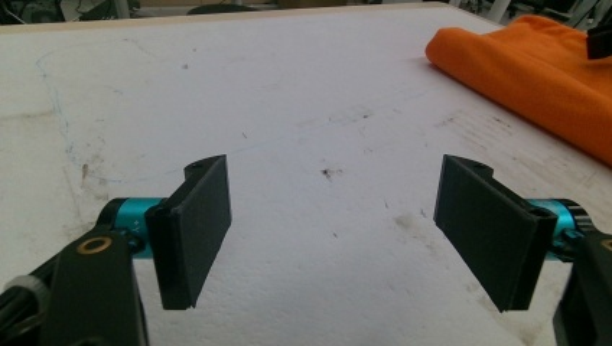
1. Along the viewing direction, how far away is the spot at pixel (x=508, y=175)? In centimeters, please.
approximately 21.5 cm
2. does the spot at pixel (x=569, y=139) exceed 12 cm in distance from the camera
yes
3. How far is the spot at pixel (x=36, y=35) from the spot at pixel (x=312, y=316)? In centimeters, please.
approximately 30.9 cm
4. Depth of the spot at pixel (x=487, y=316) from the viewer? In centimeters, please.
approximately 13.6 cm
